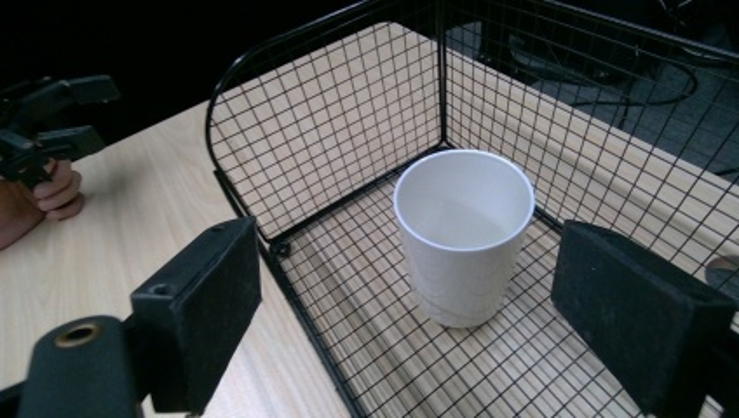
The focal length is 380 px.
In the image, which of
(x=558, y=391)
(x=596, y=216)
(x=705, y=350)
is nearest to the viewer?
(x=705, y=350)

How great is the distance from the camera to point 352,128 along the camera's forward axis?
0.43 meters

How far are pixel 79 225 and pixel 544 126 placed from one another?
0.50 meters

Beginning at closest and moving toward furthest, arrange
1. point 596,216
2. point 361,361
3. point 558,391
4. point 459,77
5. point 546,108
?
point 558,391 → point 361,361 → point 596,216 → point 546,108 → point 459,77

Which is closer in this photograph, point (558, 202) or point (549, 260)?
point (549, 260)

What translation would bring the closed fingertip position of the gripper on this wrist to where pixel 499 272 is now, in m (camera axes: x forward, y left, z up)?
(0.088, -0.060, -0.027)

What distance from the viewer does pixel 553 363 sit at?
0.24m

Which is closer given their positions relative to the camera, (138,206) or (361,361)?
(361,361)

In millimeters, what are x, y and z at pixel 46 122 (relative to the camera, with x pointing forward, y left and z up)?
(372, 319, 85)

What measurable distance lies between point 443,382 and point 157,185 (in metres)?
0.36

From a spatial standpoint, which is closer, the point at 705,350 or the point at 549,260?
the point at 705,350

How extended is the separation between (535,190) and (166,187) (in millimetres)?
382

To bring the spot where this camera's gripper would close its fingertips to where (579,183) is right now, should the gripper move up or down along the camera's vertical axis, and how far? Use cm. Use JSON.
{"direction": "up", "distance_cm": 2.8}

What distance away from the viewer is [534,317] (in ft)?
0.85

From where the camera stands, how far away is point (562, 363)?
238mm

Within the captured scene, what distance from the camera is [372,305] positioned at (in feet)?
0.94

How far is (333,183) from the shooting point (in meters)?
0.38

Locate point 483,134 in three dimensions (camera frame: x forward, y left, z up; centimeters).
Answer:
(38.8, -11.8, 7.6)

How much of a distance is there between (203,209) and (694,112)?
1.48 meters

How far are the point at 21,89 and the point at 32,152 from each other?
0.340 ft

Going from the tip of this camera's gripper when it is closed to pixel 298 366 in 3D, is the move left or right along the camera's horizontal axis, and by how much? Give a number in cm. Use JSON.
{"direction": "left", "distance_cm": 5.8}

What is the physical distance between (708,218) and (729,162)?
1118 millimetres

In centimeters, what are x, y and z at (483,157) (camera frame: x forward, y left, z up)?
(22.2, -6.7, 3.0)

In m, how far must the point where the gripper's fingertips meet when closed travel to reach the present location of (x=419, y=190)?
0.13

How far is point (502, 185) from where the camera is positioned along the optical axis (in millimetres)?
224

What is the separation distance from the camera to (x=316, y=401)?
25.0 cm

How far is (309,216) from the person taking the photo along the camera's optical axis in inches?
13.70
